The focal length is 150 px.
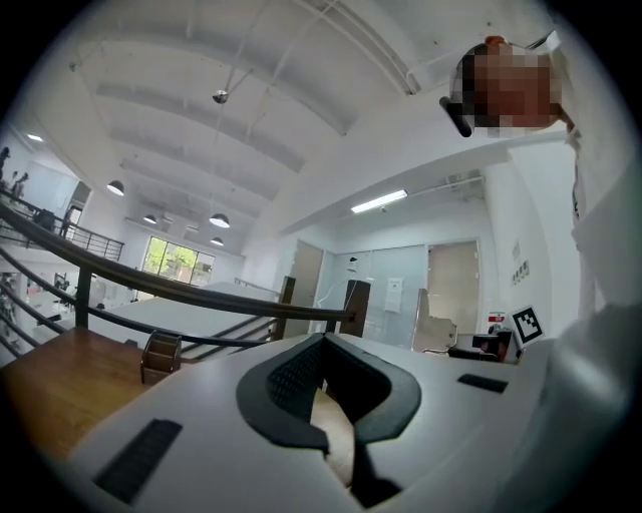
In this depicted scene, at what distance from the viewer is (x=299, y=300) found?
12.223 feet

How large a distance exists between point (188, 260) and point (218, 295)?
695.9cm

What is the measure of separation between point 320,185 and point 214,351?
2.819m

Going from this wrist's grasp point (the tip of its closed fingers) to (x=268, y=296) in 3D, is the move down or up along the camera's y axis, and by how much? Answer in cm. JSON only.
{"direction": "down", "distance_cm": 53.9}

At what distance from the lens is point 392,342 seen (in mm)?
2571

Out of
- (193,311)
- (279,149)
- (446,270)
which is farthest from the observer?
(279,149)

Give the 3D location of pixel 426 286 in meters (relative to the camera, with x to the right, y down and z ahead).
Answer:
(1.911, 0.511, 2.384)

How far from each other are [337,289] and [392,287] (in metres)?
1.526

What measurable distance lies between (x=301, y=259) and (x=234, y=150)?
3.039 metres

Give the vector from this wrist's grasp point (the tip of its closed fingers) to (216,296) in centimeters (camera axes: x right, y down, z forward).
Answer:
(-47.6, 11.9, 48.4)

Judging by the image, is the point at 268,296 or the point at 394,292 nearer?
the point at 268,296

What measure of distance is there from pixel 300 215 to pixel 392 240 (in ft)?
6.766

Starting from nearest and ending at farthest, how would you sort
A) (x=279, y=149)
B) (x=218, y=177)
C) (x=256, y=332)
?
(x=256, y=332)
(x=279, y=149)
(x=218, y=177)

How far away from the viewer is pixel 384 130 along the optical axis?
4.452ft

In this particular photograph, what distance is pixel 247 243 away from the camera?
19.870 ft

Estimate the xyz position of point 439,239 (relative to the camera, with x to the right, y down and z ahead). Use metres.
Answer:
(2.200, -0.329, 2.370)

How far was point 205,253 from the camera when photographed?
18.321 ft

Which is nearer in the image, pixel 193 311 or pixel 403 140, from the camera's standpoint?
pixel 403 140

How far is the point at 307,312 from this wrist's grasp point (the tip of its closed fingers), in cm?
83.8

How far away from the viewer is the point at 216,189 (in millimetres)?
3974

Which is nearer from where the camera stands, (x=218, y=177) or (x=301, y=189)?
(x=301, y=189)

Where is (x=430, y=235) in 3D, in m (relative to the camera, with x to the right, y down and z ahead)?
(2.110, -0.419, 2.519)

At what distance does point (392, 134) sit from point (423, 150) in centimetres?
53.6

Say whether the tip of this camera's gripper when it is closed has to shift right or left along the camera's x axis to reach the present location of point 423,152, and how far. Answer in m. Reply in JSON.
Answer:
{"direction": "right", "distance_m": 0.818}

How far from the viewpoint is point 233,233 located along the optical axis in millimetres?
6366

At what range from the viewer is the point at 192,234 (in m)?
4.981

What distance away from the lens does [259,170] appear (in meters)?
3.321
